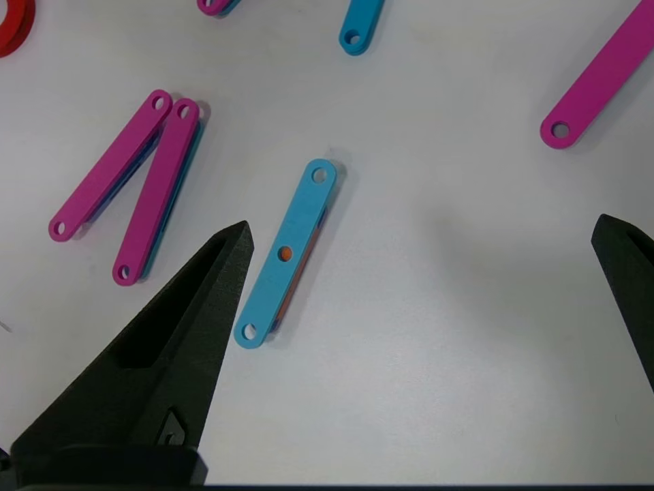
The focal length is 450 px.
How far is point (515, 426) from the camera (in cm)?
22.9
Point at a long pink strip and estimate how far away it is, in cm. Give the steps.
Pixel: (102, 178)
Opposite edges: (54, 239), (168, 94)
Apparent span = √((168 − 54)² + (239 − 94)²) = 184 px
True span ≈ 12.9 cm
Depth = focal length × true span ÷ apparent span = 450 × 12.9 ÷ 184 = 31.5 cm
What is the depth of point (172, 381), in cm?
7.6
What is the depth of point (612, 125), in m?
0.23
